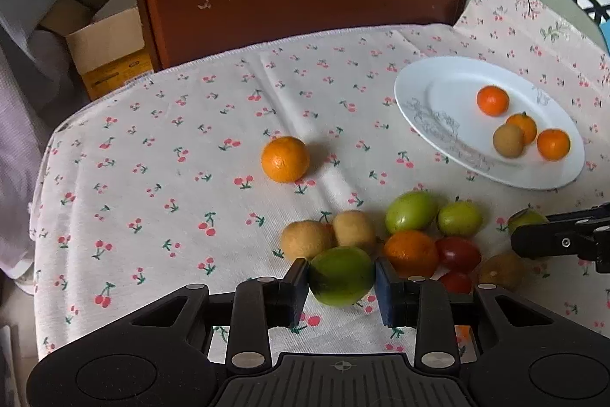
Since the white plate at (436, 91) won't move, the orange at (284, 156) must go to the right in the image to meet it.
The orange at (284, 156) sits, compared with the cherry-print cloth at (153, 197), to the right in the photo.
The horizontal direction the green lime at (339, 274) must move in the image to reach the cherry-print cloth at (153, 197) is left.
